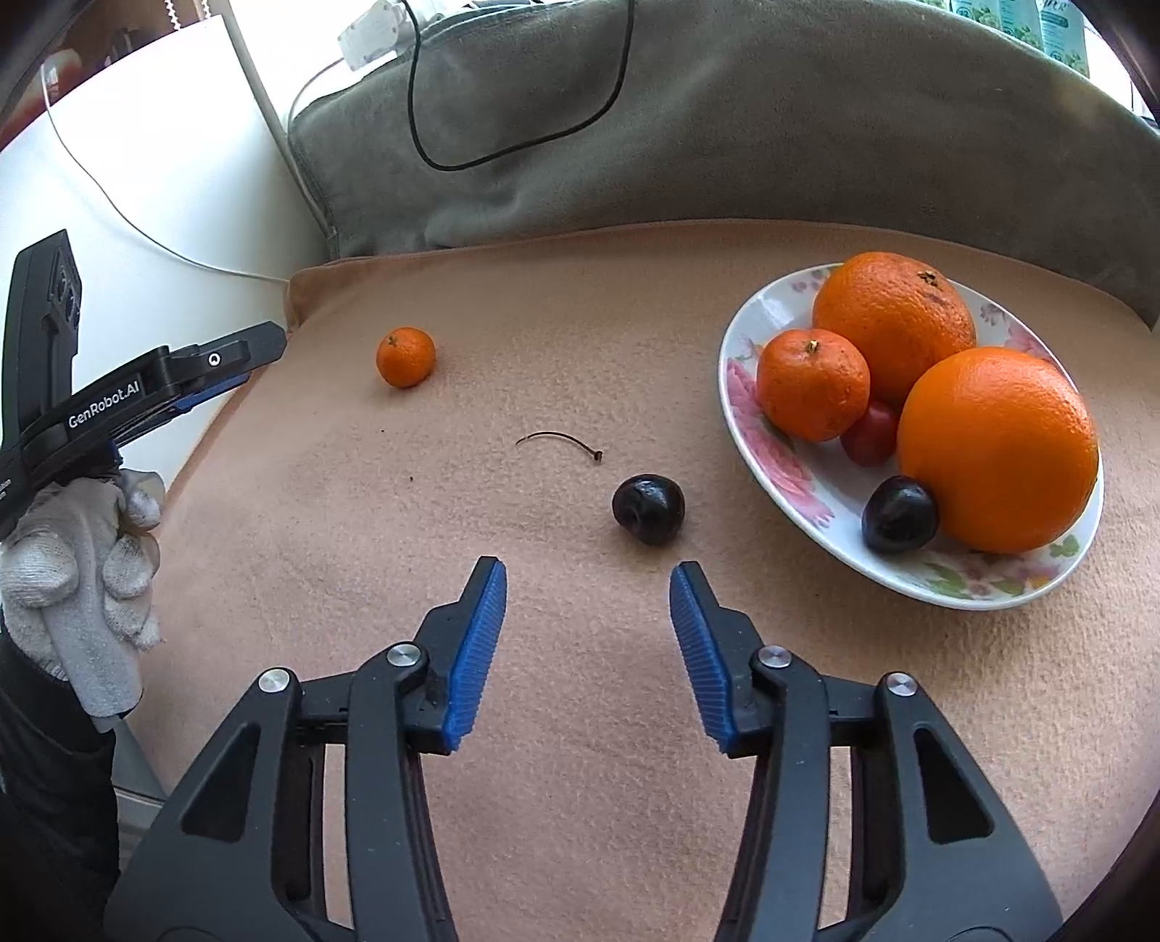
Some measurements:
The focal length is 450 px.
Operator: Need the farther of the floral plate and the small dark stem at (573,440) from the camera. Format: JSON
Robot: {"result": "small dark stem"}
Operator: the dark round fruit at (650,501), width
Answer in meters. Format: JSON
Robot: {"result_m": 0.025}
Operator: What's the distance to the cloth at (340,505) from the camera position in meters? Format: JSON
Robot: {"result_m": 0.209}
Operator: distance camera the dark round fruit at (650,501)
Answer in meters. Format: JSON
Robot: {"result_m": 0.148}
